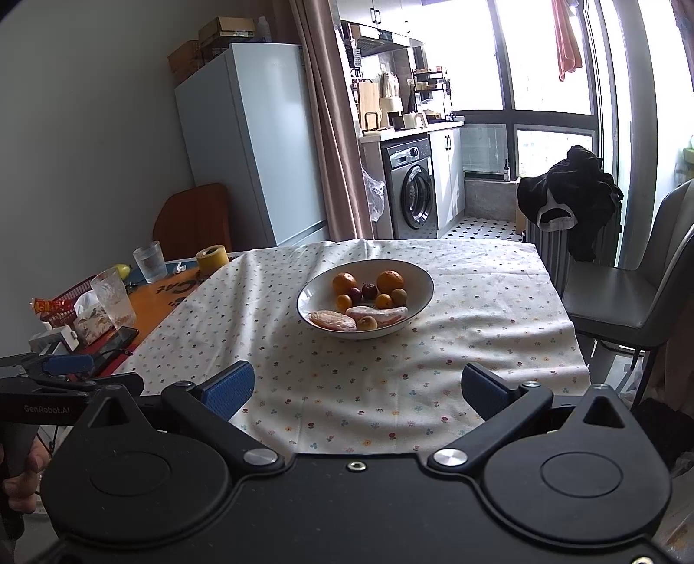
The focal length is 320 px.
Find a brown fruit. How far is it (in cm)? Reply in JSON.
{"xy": [389, 280], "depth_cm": 51.5}
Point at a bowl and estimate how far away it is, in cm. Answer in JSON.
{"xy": [316, 296], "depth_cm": 53.2}
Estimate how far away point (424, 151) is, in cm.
212.3
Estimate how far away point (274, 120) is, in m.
1.18
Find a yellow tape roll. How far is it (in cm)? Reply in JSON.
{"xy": [211, 259], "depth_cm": 74.8}
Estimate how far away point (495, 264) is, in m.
0.57
